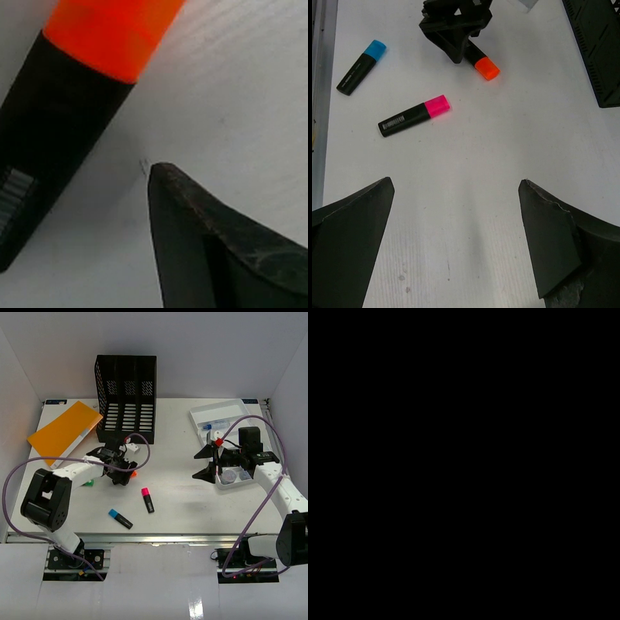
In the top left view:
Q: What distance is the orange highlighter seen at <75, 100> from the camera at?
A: 0.134 m
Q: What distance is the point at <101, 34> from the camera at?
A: 0.126 m
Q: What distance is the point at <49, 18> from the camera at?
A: 0.129 m
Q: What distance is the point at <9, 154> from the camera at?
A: 0.140 m
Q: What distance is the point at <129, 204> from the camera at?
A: 0.168 m
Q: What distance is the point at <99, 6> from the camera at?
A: 0.123 m
